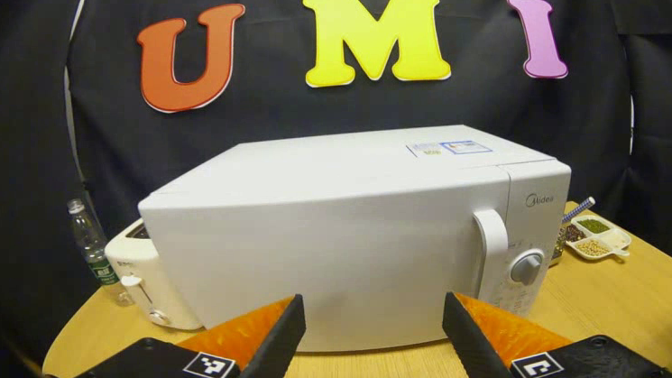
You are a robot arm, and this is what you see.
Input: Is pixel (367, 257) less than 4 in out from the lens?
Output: no
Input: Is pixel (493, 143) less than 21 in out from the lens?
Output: yes
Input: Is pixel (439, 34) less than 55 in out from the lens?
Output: yes
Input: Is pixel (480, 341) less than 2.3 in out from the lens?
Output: no
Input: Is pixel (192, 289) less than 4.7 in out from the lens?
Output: no
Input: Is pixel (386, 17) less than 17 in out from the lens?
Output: no
